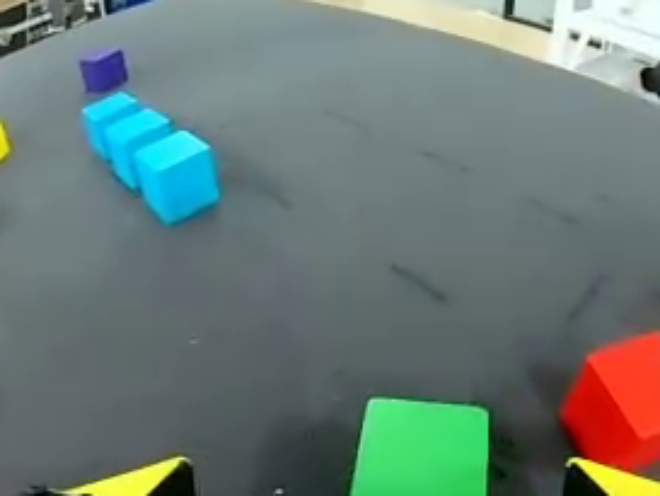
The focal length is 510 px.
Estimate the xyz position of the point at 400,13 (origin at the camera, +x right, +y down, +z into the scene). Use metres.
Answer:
(0.451, -1.667, 3.322)

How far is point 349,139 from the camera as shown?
0.290 m

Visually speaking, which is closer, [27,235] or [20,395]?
[20,395]

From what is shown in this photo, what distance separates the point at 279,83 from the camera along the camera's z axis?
36.8 centimetres

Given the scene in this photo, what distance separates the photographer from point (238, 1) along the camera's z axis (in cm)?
62.3

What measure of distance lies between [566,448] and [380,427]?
2.55 inches

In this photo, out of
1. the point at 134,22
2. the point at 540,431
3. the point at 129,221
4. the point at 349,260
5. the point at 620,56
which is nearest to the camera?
the point at 540,431

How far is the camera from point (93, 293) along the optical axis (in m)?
0.202

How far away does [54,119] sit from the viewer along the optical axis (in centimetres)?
36.4

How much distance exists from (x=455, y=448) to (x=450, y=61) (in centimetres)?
35.5

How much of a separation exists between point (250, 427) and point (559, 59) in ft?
5.303

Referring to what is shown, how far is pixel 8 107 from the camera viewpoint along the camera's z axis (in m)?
0.413

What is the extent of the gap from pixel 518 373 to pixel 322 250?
0.095m

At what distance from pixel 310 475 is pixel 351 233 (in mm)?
113

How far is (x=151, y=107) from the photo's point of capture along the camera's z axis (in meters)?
0.354

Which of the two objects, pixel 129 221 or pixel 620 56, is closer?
pixel 129 221

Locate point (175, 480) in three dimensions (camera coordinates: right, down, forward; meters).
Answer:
(-0.033, 0.047, 0.094)

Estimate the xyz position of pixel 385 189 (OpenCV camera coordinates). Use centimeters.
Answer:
(2.7, -2.8, 24.7)

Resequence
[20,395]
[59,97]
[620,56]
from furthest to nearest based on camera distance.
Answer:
1. [620,56]
2. [59,97]
3. [20,395]

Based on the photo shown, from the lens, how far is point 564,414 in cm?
14.0

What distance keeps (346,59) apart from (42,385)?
33.4cm

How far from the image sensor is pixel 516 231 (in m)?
0.217

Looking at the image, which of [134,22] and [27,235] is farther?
[134,22]
